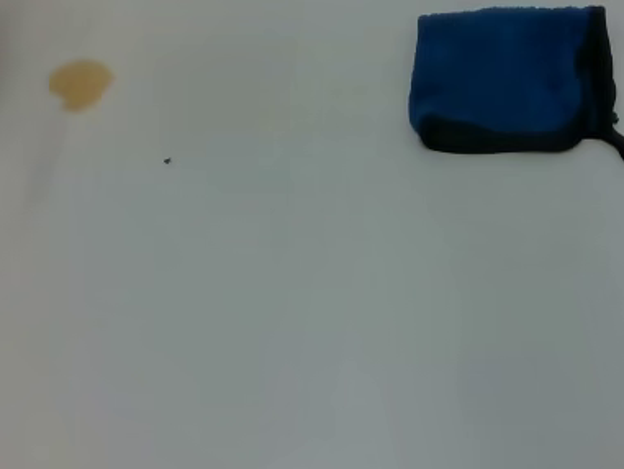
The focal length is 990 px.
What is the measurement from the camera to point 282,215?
0.581 m

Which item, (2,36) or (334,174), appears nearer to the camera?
(334,174)

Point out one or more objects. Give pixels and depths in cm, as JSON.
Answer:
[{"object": "rag", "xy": [513, 81], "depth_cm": 61.9}]

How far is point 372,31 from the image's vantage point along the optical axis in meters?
0.662

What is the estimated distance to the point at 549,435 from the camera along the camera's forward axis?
49.4cm

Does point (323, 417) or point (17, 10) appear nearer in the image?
point (323, 417)

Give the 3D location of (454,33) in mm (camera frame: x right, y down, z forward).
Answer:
(92, -129, 644)

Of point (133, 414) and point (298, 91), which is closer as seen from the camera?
point (133, 414)

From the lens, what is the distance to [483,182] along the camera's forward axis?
587 mm

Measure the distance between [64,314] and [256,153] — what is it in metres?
0.149

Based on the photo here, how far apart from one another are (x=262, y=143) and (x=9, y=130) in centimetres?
15.7

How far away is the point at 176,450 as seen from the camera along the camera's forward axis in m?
0.501

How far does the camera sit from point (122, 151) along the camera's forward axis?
24.19 inches

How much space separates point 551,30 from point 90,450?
0.379 metres

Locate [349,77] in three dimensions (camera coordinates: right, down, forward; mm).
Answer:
(24, -100, 640)

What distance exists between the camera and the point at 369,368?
1.711ft

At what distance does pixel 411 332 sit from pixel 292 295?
6.9 cm

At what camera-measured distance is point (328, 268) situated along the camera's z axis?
55.9 centimetres
